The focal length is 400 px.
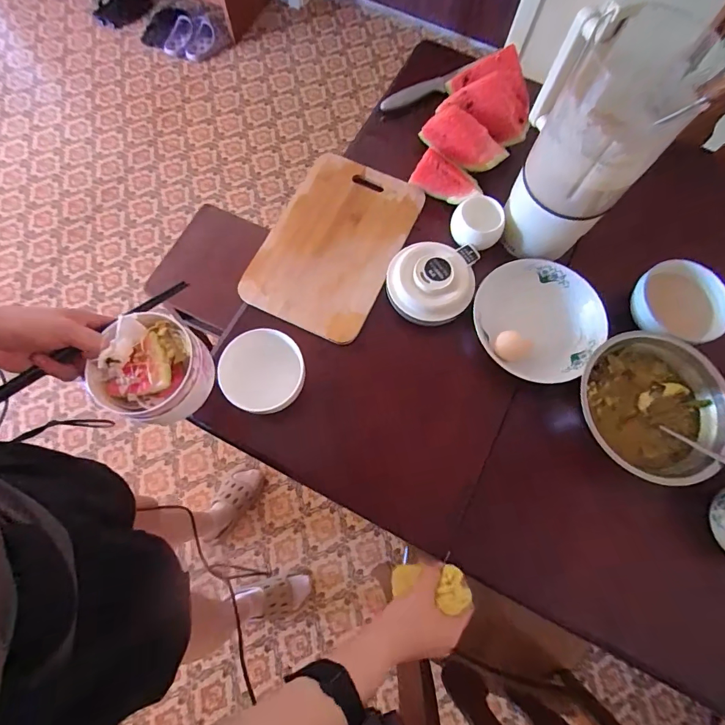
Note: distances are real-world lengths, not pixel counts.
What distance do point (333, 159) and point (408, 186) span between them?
0.14 metres

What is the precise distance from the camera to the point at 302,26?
1.96 meters

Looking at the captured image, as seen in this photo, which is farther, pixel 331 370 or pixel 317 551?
pixel 317 551

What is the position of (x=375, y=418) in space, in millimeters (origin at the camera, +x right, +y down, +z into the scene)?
(19, 81, 576)

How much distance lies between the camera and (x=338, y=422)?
57.3 cm

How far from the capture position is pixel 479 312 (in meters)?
0.58

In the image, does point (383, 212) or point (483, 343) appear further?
point (383, 212)

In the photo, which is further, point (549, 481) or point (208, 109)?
point (208, 109)

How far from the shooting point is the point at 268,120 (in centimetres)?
172.7

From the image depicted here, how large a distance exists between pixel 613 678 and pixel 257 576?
3.645 feet

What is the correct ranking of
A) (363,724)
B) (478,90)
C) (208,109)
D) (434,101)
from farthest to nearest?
1. (208,109)
2. (434,101)
3. (478,90)
4. (363,724)

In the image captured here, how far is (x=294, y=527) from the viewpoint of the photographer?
1.26 meters

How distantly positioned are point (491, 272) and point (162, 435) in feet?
3.88

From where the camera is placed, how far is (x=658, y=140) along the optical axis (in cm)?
42.3

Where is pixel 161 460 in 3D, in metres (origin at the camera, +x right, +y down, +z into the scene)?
(-0.657, 0.321, 1.305)

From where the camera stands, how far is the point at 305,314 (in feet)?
1.94

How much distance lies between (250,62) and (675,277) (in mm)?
1993

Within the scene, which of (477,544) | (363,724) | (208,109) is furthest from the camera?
(208,109)

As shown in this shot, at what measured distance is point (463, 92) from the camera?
64.3cm

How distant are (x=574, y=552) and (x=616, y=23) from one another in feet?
2.13

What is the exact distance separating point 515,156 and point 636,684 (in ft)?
4.95

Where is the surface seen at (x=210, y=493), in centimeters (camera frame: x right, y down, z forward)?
(-48.6, 41.9, 127.6)

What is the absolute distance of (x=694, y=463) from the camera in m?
0.53
